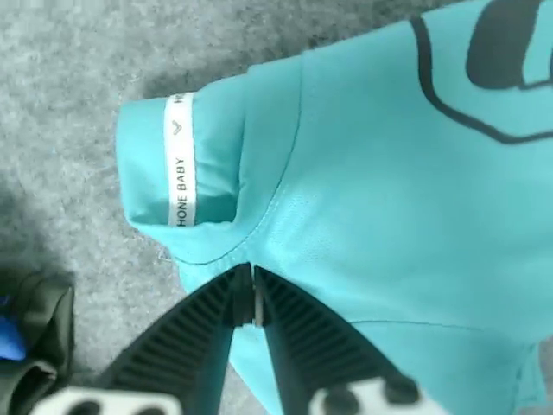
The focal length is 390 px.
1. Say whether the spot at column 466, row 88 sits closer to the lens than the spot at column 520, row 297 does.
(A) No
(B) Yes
(B)
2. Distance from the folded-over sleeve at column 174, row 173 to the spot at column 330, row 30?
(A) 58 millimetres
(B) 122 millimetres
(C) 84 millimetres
(C)
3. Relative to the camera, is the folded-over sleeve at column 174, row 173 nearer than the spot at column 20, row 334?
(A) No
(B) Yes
(B)
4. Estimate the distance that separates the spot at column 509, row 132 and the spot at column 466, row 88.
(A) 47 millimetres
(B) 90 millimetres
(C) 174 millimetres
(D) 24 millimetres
(D)
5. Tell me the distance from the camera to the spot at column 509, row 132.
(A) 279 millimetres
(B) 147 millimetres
(B)
